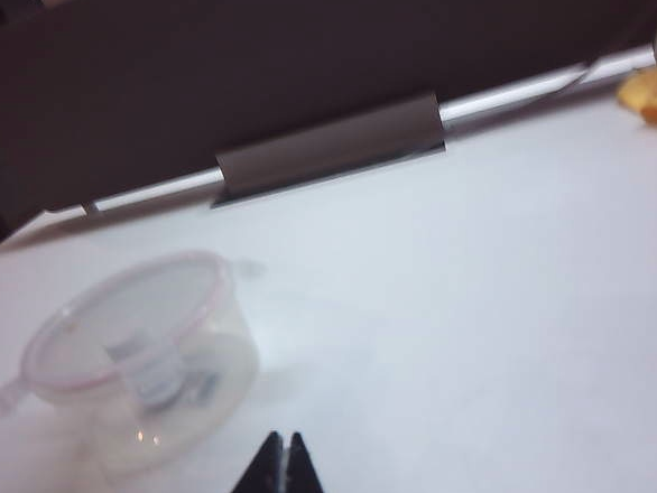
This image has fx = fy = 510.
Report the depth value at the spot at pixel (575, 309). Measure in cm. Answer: 34.8cm
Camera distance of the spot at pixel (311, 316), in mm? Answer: 443mm
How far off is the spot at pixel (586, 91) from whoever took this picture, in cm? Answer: 69.9cm
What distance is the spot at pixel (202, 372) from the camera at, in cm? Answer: 42.6cm
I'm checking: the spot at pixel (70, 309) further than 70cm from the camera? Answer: no
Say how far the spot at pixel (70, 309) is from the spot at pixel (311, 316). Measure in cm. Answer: 19.9cm
